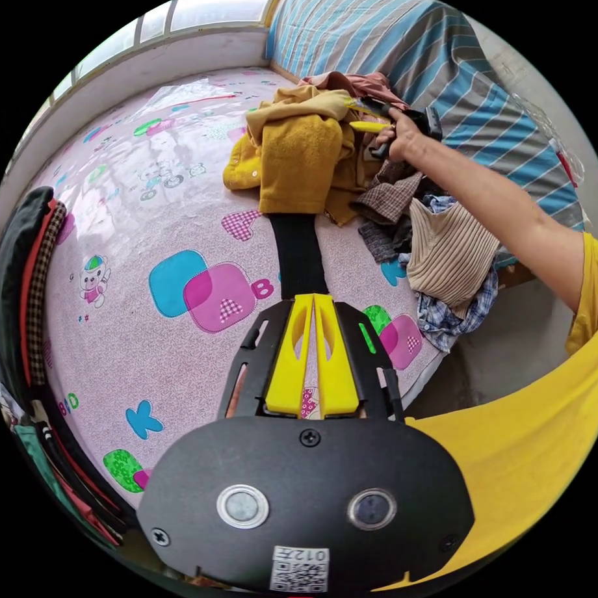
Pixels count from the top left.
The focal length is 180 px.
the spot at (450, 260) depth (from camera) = 36 cm
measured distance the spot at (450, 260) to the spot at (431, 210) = 15 cm
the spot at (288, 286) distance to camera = 38 cm
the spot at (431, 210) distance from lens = 39 cm
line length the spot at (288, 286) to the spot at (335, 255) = 15 cm
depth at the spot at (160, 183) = 36 cm
